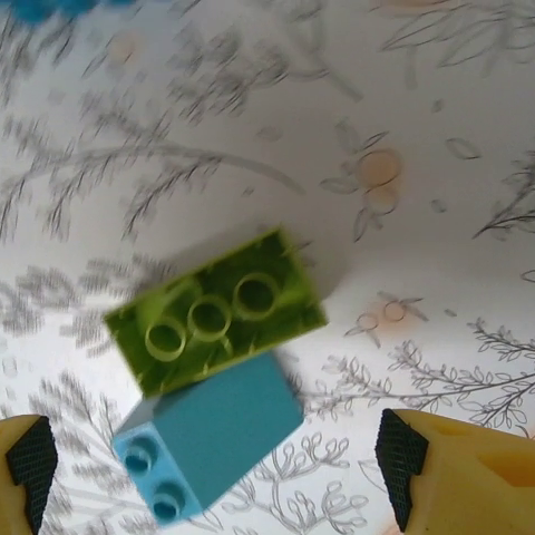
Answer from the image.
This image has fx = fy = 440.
The green brick at pixel (213,313) doesn't move. Which direction in the frame, up or down, does the blue brick at pixel (207,440) have to travel to reach it? up
Do you think the blue brick at pixel (207,440) is narrow enough for the gripper fingers if they open to 18 millimeters? Write 1 for yes and 0 for no. 0
